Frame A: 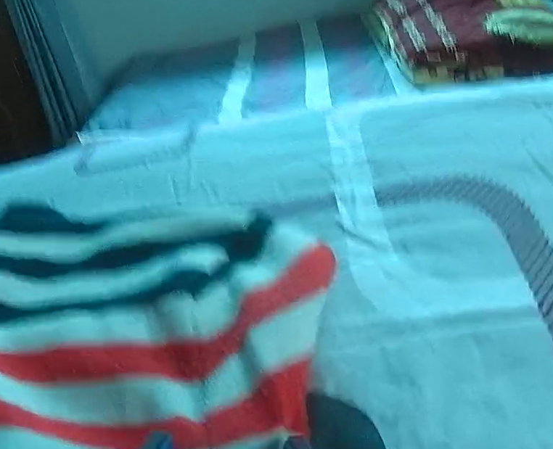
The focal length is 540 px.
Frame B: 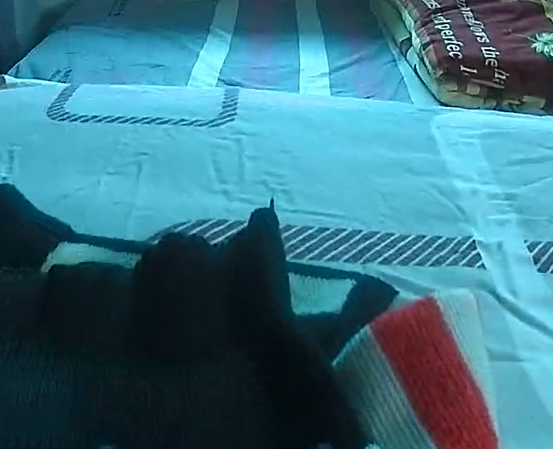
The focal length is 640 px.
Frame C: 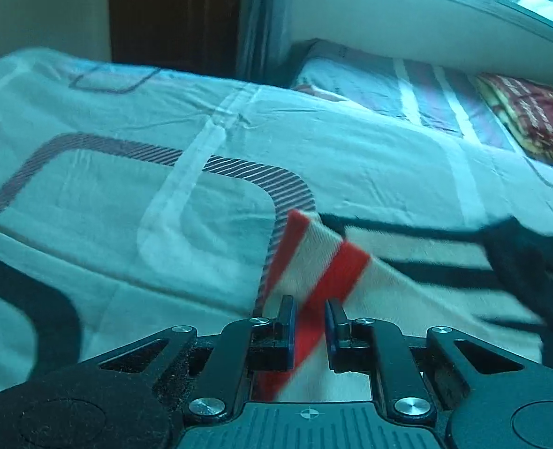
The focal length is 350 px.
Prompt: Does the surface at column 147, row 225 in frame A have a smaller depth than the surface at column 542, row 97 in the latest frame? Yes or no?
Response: Yes.

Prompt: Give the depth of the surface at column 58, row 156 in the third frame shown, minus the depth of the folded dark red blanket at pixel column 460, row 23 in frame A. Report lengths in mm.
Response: -938

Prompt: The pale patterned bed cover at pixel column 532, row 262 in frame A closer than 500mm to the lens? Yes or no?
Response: Yes.

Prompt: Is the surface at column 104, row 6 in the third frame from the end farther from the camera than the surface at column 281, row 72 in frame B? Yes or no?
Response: Yes.

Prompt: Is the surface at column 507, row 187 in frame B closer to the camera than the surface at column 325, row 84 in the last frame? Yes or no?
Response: Yes.

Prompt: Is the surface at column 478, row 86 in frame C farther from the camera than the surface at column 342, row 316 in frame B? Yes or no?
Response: Yes.

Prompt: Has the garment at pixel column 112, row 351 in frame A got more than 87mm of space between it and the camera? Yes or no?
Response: Yes.

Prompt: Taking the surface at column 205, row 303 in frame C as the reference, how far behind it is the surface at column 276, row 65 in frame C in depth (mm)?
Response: 1330

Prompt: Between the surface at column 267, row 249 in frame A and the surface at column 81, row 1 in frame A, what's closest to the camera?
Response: surface at column 267, row 249 in frame A

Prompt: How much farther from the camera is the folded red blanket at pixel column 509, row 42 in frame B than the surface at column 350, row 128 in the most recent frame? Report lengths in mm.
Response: 831

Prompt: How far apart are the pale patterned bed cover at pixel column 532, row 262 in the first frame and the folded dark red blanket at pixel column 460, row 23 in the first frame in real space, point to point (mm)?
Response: 1091

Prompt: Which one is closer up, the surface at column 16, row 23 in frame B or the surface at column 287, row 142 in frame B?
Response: surface at column 287, row 142 in frame B

